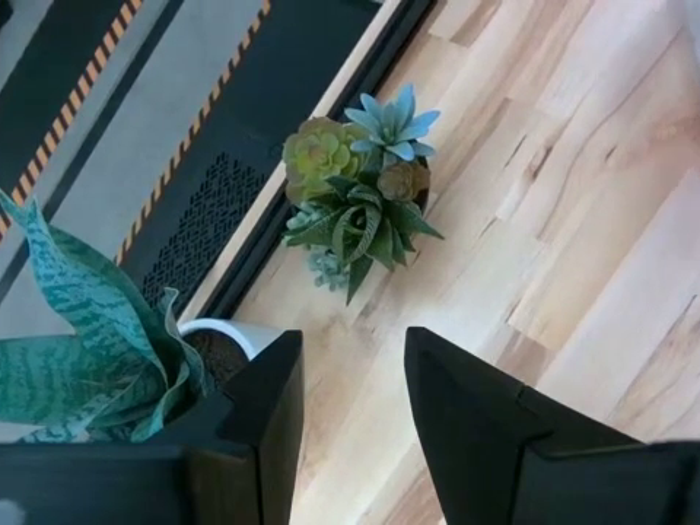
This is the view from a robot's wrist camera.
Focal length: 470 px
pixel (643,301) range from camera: 32.2 cm
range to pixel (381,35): 40.0 cm
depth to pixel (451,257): 36.4 cm
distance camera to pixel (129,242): 153.3 cm
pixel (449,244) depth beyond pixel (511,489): 30.4 cm
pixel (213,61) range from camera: 156.5 cm
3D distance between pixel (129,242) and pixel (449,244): 142.7 cm
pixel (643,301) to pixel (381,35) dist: 28.2 cm
